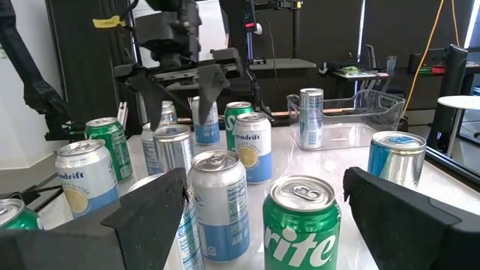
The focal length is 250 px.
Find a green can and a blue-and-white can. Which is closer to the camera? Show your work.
Green can: at (301, 206), depth ≈ 18.4 cm
Blue-and-white can: at (252, 130), depth ≈ 40.7 cm
Depths: 18.4 < 40.7
Closer to the camera: green can
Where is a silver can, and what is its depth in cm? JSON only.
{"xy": [397, 147], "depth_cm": 26.3}
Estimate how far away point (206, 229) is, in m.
0.266
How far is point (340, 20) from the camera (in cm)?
312.1
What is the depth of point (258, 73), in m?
1.258
